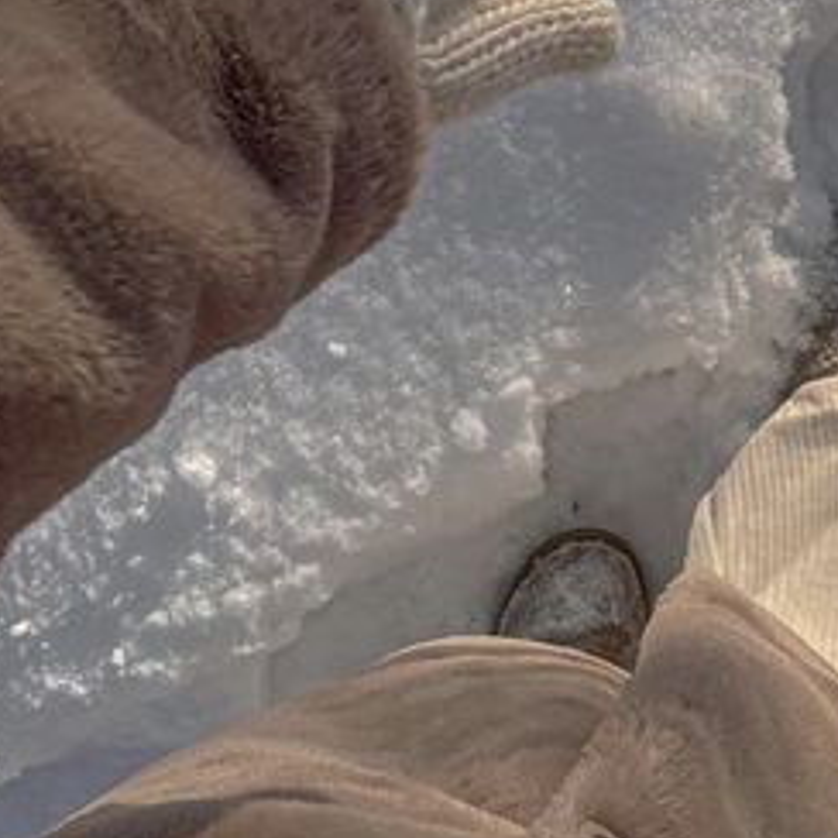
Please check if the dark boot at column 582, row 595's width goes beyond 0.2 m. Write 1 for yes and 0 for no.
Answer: 0
